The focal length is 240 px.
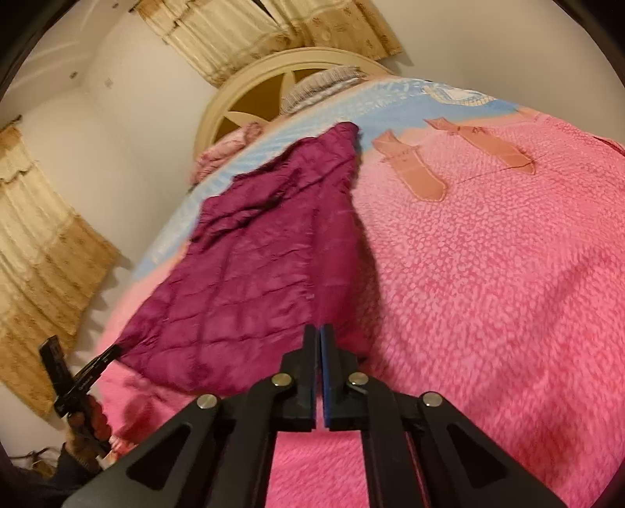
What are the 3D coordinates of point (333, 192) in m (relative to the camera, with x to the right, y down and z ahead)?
(0.024, -0.100, 0.306)

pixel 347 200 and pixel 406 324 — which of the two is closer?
pixel 406 324

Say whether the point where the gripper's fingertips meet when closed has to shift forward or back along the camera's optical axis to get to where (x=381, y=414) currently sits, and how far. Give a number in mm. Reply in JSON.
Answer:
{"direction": "back", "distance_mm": 70}

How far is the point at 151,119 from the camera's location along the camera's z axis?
154.8cm

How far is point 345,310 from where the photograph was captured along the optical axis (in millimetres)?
186

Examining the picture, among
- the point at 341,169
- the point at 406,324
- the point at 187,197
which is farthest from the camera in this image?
the point at 187,197

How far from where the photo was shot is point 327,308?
0.609 feet

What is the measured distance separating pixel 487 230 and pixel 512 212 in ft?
0.12

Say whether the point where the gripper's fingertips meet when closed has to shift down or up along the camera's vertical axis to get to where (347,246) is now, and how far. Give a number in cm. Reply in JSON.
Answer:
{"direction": "up", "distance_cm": 5.7}

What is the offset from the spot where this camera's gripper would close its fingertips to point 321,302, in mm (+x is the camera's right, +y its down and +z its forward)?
(4, -9, 65)

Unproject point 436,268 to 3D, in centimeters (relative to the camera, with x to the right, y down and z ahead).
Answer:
(10.0, 0.0, 18.0)

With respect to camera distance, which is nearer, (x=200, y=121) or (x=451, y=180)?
(x=451, y=180)

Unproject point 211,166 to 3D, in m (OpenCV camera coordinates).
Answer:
(-0.686, -0.678, 1.391)

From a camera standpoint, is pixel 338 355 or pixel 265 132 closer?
pixel 338 355

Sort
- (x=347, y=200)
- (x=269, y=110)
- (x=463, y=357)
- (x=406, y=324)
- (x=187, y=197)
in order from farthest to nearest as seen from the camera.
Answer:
(x=269, y=110)
(x=187, y=197)
(x=347, y=200)
(x=406, y=324)
(x=463, y=357)

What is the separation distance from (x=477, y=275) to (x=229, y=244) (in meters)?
0.35

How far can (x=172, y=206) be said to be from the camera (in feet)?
7.16

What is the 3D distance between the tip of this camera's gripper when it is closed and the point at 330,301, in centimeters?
6.2

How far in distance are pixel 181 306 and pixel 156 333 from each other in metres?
0.07

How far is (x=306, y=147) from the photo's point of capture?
1.536 ft

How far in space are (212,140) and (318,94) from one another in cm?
103.5

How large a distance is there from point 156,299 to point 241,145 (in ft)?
4.13

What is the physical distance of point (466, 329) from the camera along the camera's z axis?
0.14 m

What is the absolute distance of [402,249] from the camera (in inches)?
8.25

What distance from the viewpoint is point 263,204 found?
0.39 m

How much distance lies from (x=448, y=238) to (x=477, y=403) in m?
0.14

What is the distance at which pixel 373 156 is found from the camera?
1.173 ft
